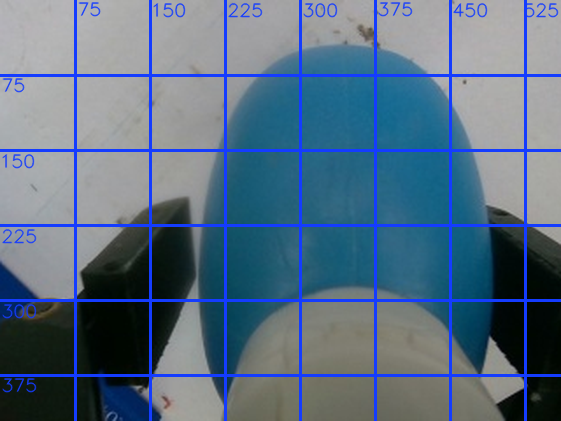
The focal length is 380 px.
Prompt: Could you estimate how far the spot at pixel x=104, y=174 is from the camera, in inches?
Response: Somewhere near 9.1 inches.

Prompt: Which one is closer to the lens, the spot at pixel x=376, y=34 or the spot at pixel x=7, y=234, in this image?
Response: The spot at pixel x=376, y=34 is nearer the lens.

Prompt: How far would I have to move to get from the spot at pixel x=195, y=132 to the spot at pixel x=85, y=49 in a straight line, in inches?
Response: My estimate is 2.9 inches.

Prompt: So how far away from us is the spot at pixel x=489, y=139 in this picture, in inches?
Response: Roughly 8.2 inches.

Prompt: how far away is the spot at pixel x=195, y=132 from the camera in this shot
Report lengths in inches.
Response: That's 8.6 inches.

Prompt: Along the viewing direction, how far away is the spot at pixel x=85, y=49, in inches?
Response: The depth is 8.3 inches.

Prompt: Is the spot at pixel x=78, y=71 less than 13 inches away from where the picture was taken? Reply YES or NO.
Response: YES.

